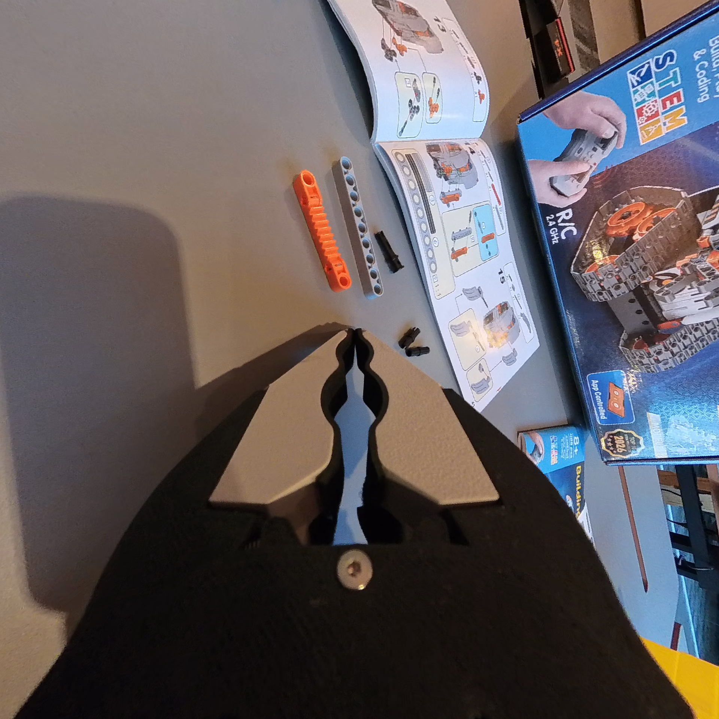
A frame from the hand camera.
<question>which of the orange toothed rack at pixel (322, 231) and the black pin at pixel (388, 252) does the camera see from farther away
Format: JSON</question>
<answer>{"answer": "black pin"}</answer>
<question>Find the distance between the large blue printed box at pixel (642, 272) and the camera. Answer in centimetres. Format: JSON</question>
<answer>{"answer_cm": 23.4}</answer>
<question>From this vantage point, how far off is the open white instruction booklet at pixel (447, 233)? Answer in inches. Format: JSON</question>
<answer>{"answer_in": 7.8}</answer>
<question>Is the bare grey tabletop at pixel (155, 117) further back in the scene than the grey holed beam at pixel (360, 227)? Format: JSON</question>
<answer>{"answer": false}</answer>
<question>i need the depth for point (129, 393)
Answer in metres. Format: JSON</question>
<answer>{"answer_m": 0.100}</answer>
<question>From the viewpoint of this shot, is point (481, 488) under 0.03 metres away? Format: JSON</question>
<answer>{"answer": false}</answer>
